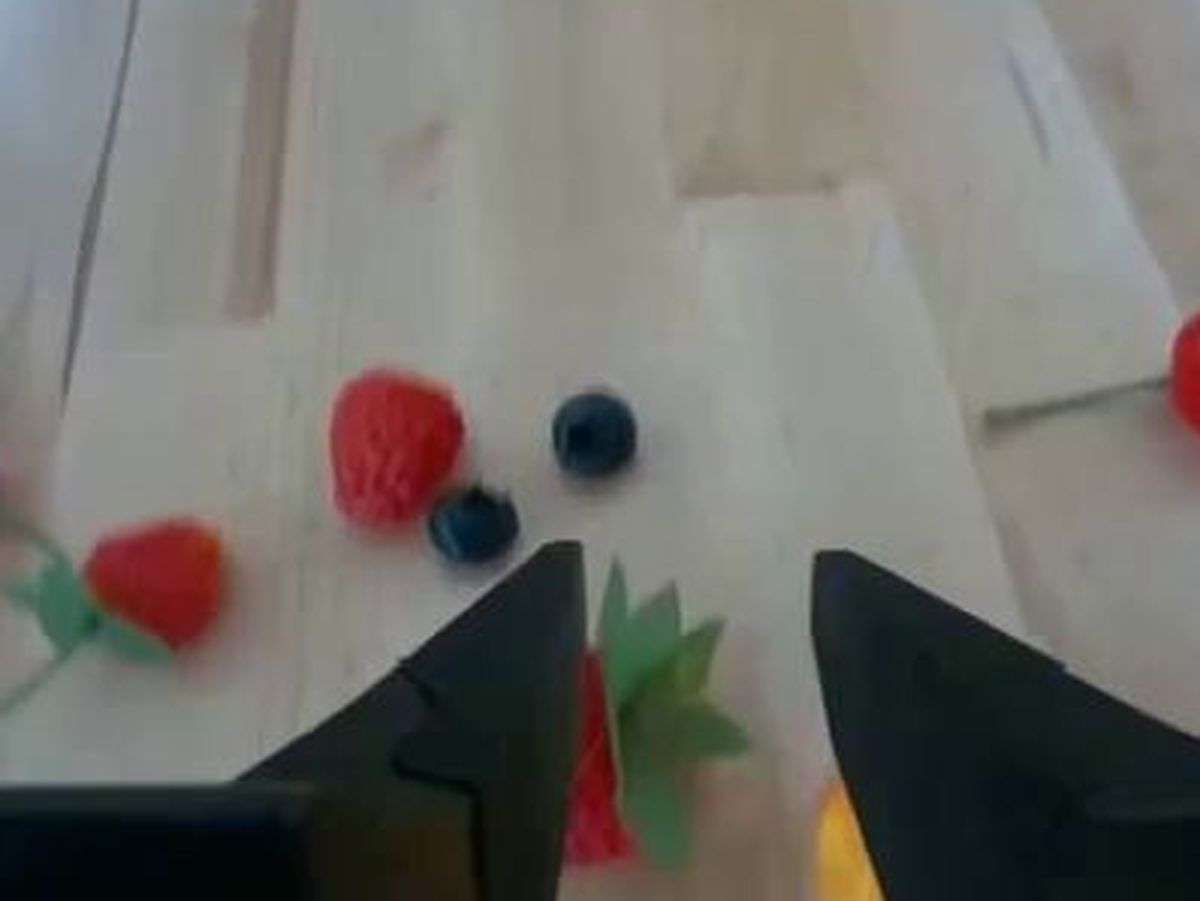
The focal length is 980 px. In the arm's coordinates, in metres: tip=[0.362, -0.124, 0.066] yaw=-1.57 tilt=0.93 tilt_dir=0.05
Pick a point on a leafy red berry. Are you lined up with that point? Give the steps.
Leafy red berry: pixel (610, 739)
Spot straight below the gripper: (699, 715)
Offset right in the picture ~ -0.014 m
Offset up in the picture ~ -0.005 m
Picture right, in the arm's axes = (cos(yaw), sin(yaw)) = (cos(-1.57), sin(-1.57)) = (0.001, -1.000)
Picture up, in the arm's axes = (-sin(yaw), cos(yaw)) = (1.000, 0.001)
Move = offset right * picture right + offset up * picture up = -0.014 * (0.001, -1.000) + (-0.005) * (1.000, 0.001) = (-0.005, 0.014) m
Goal = tip + move = (0.362, -0.124) + (-0.005, 0.014) = (0.357, -0.110) m
Distance to move = sqrt((-0.005)**2 + 0.014**2) = 0.015 m
Lined up (within 0.02 m)? 0.015 < 0.02, so yes
